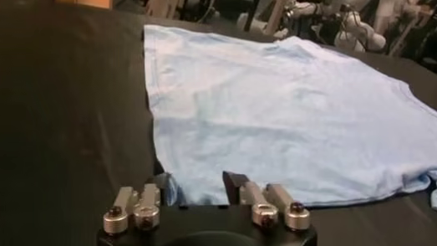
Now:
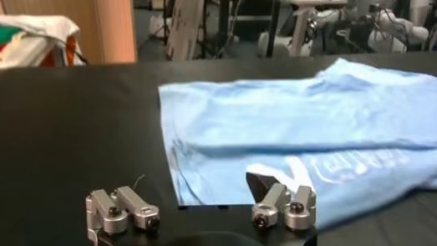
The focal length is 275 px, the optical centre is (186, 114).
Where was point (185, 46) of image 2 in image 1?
[164, 10]
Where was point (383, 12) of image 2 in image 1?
[351, 13]
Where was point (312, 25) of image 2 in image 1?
[288, 14]
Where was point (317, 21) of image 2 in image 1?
[294, 11]
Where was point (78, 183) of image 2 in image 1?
[23, 97]
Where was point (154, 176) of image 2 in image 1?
[96, 103]
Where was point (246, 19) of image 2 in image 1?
out of view
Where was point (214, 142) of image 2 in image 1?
[158, 86]
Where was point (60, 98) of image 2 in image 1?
[18, 24]
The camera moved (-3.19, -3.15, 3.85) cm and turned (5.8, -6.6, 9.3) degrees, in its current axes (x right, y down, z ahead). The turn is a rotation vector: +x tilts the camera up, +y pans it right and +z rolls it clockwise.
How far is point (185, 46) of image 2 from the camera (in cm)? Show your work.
Same point in image 1: (164, 10)
Lens distortion: small
Corrected for the turn = (164, 10) rotated by (-5.8, 6.6, -9.3) degrees = (182, 43)
Parallax in x = 182 - 185 = -3 px, too small to triangulate
Depth ≈ 269.9 cm
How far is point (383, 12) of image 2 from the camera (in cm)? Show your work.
Same point in image 1: (351, 13)
Lens distortion: small
Corrected for the turn = (351, 13) rotated by (-5.8, 6.6, -9.3) degrees = (372, 9)
Parallax in x = 372 - 383 = -11 px
Pixels from centre = 372 - 186 = 186 px
Depth = (focal length · move right - pixels from centre · move ahead) / parallax = (275 · (-3.19) - 186 · 3.85) / (-11) = (-877.25 - 716.1) / (-11) = -1593.35 / (-11) = 144.8 cm
